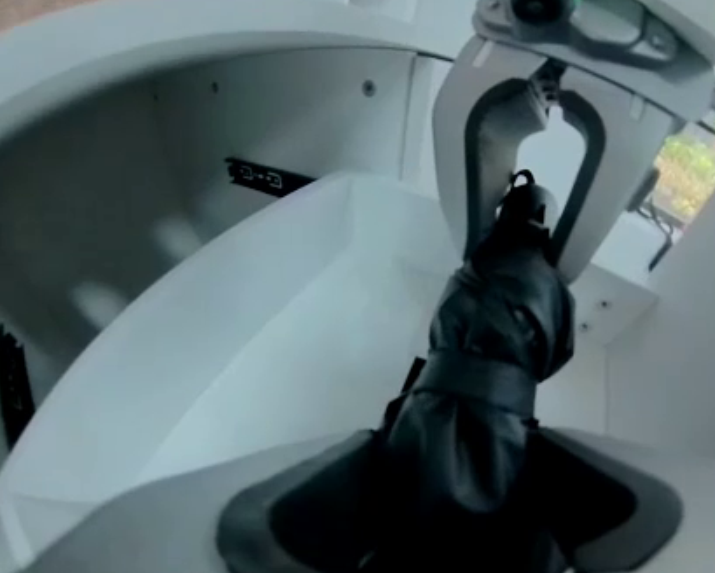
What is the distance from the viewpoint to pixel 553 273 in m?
0.095

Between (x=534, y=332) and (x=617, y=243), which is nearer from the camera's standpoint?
(x=534, y=332)

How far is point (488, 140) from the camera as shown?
112 mm

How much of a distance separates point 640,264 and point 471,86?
1.381m

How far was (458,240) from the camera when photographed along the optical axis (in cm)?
13.8

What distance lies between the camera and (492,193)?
13.0 cm

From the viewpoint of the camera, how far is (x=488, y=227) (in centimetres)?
13.3

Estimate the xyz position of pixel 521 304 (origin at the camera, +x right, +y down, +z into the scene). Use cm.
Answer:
(5.9, 0.6, 8.4)

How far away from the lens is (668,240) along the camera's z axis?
619 mm

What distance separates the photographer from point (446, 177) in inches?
5.02

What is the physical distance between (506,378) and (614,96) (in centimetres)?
11.4

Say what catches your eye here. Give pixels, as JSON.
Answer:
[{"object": "black folded fabric umbrella", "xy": [483, 367]}, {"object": "open white drawer", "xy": [268, 322]}]

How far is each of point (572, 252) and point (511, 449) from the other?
0.087 metres

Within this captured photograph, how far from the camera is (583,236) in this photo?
0.082 meters

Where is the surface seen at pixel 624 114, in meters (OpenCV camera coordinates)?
(0.090, -0.068, 0.055)
